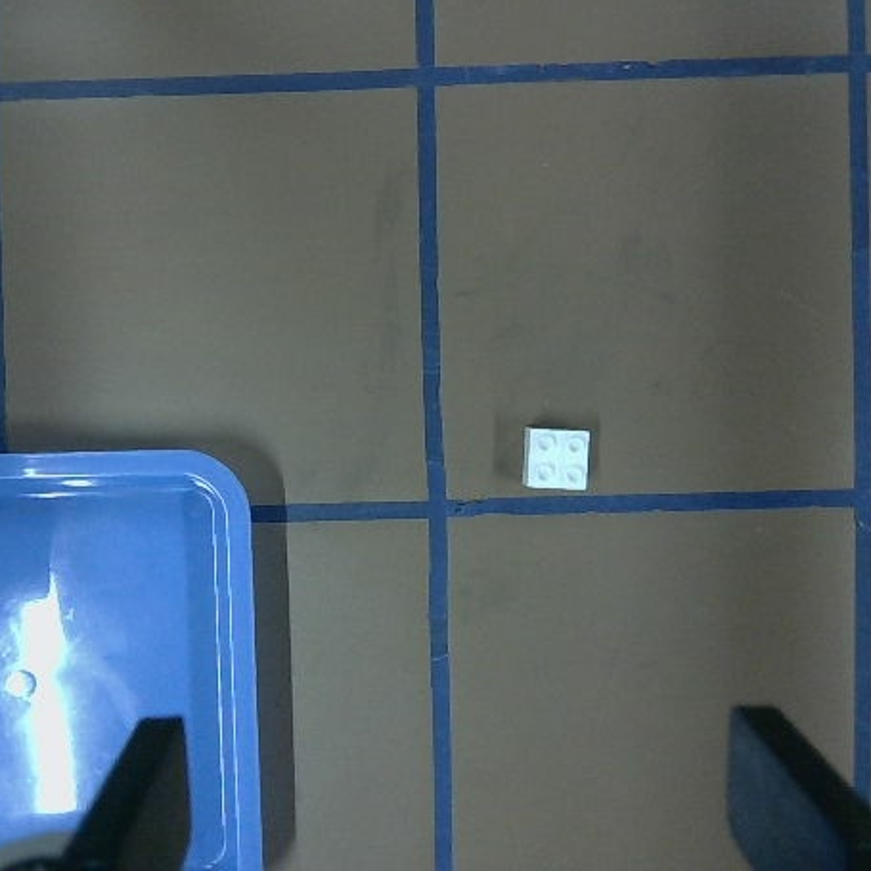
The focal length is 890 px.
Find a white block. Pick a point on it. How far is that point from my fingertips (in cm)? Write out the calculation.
Where the fingertips would meet: at (452, 732), depth ~ 16.0 cm
White block: at (556, 454), depth ~ 47.7 cm
Ahead = object depth - fingertip depth = 47.7 - 16.0 = 31.7 cm
Right of the fingertips ~ 7.9 cm
Down from the fingertips ~ -3.5 cm
Distance = sqrt(ahead**2 + right**2 + down**2) = sqrt(31.7**2 + 7.9**2 + (-3.5)**2) = 32.9 cm
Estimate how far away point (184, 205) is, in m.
0.493
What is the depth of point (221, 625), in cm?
49.5
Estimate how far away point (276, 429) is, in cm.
49.7
